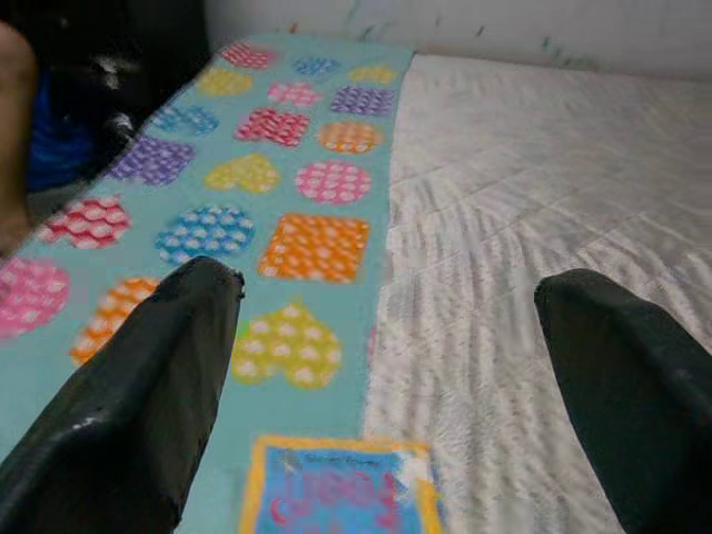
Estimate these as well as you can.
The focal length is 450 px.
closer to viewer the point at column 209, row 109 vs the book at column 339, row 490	the book at column 339, row 490
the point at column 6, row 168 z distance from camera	0.824 meters
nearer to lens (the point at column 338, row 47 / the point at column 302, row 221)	the point at column 302, row 221
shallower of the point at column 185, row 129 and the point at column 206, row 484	the point at column 206, row 484
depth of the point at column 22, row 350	0.436 meters
